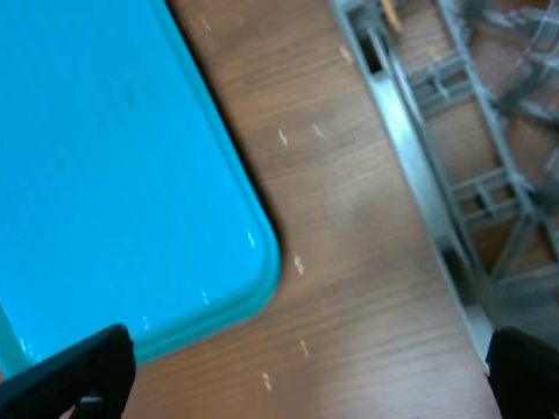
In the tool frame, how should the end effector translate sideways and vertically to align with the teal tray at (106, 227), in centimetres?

left: 16.9 / down: 7.2

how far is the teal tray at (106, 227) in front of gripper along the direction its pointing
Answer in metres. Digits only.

0.201

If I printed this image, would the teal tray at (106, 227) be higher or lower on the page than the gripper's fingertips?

higher

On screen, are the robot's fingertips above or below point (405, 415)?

above

